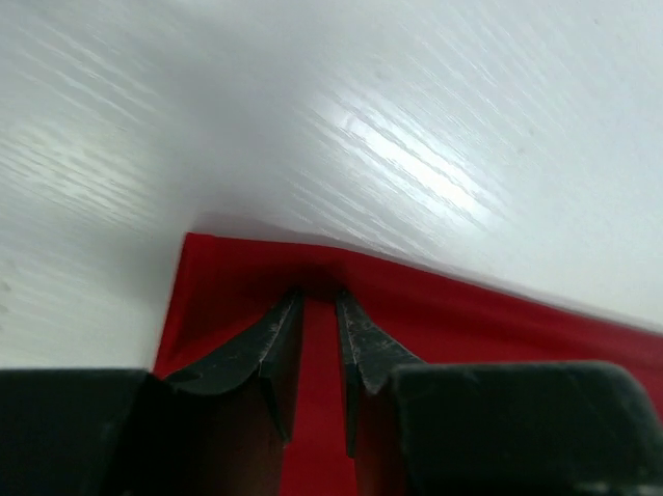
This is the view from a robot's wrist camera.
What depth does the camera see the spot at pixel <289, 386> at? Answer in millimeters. It's 102 mm away.
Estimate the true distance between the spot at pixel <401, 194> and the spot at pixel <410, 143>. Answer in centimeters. Somewhere around 1.8 cm.
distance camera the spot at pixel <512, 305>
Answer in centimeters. That's 17.7 cm.
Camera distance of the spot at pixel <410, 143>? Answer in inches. Roughly 5.3 in.
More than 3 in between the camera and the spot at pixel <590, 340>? yes
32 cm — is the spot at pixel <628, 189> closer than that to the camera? yes
